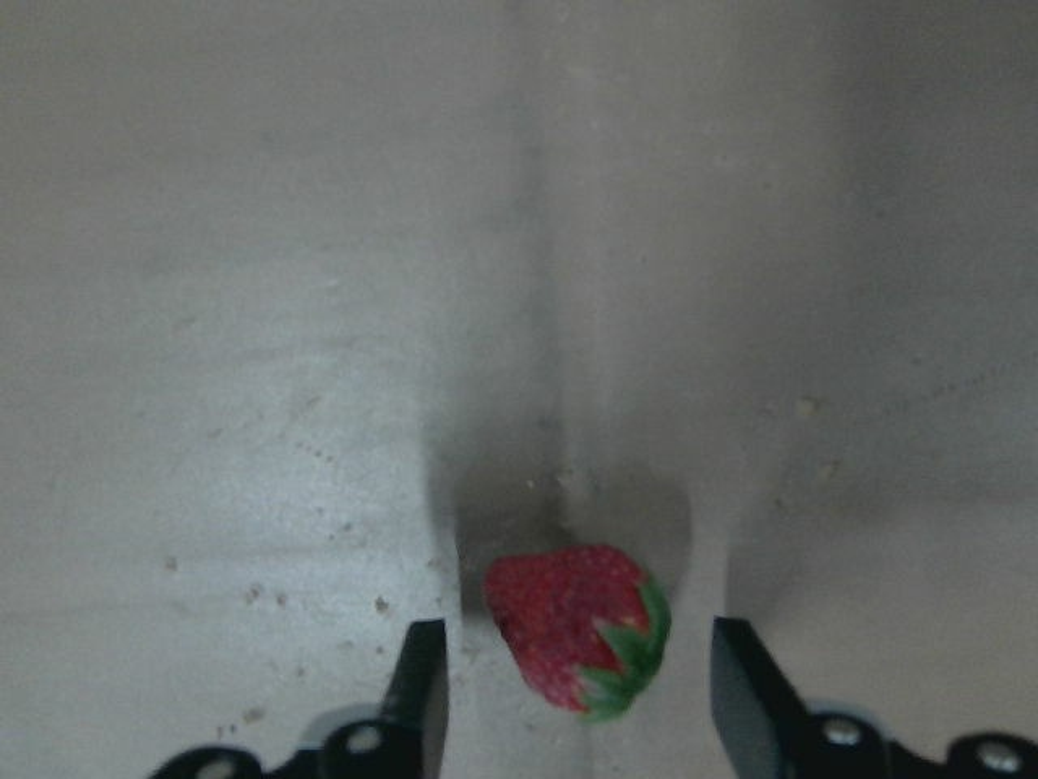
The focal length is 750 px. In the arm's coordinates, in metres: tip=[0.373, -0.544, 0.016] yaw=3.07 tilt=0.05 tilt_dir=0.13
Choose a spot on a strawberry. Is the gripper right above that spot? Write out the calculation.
Strawberry: pixel (581, 617)
Spot straight below the gripper: (578, 663)
Offset right in the picture ~ 0.001 m
Offset up in the picture ~ 0.015 m
Picture right, in the arm's axes = (cos(yaw), sin(yaw)) = (cos(3.07), sin(3.07)) = (-0.997, 0.072)
Picture up, in the arm's axes = (-sin(yaw), cos(yaw)) = (-0.072, -0.997)
Move = offset right * picture right + offset up * picture up = 0.001 * (-0.997, 0.072) + 0.015 * (-0.072, -0.997) = (-0.002, -0.015) m
Target = tip + move = (0.373, -0.544) + (-0.002, -0.015) = (0.371, -0.559) m
Distance to move = sqrt((-0.002)**2 + (-0.015)**2) = 0.015 m
Lined up (within 0.02 m)? 0.015 < 0.02, so yes
